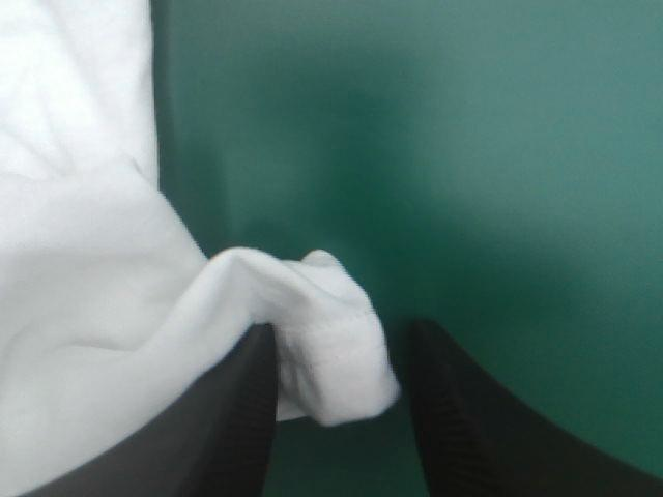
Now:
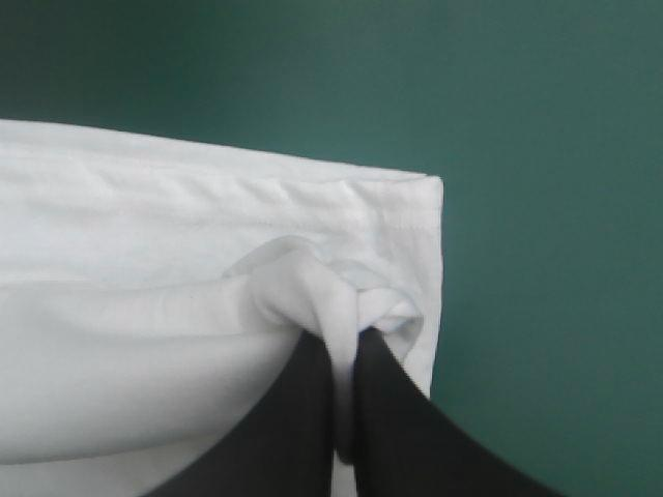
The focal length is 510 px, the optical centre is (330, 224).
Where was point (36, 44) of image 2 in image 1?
out of view
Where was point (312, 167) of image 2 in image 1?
out of view
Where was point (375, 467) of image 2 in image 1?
on the gripper
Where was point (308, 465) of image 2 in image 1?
on the gripper
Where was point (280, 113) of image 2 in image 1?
out of view
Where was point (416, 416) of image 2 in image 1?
on the gripper
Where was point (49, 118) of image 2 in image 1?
out of view
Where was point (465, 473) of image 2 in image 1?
on the gripper
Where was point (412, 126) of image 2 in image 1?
out of view
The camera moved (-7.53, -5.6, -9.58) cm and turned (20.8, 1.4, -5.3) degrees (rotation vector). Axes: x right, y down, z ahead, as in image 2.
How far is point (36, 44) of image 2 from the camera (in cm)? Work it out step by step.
In image 1: out of view, so can't triangulate
Depth by eye ≈ 22.7 cm
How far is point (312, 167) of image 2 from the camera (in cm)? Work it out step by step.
In image 1: out of view, so can't triangulate
Depth by eye ≈ 21.6 cm
